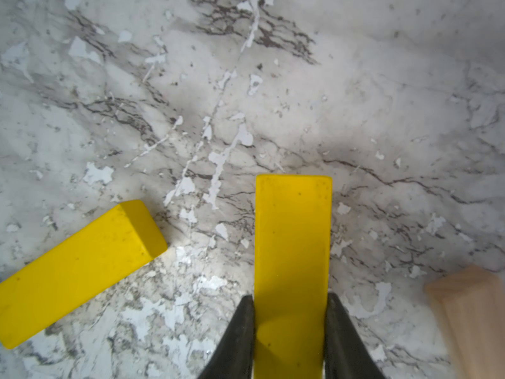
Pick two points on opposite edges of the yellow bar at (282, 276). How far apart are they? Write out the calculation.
Real span ≈ 2.8 cm
Opposite edges: (254, 276), (327, 278)
Span in pixels = √((327 − 254)² + (278 − 276)²) = 73 px
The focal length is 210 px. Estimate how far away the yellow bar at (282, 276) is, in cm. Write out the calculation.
Distance = focal length × real span ÷ span in pixels = 210 × 2.8 ÷ 73 = 8.1 cm
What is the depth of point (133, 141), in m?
0.113
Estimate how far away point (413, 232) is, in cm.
11.3
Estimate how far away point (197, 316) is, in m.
0.119
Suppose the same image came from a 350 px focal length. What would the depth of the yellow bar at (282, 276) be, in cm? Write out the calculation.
Distance = focal length × real span ÷ span in pixels = 350 × 2.8 ÷ 73 = 13.4 cm
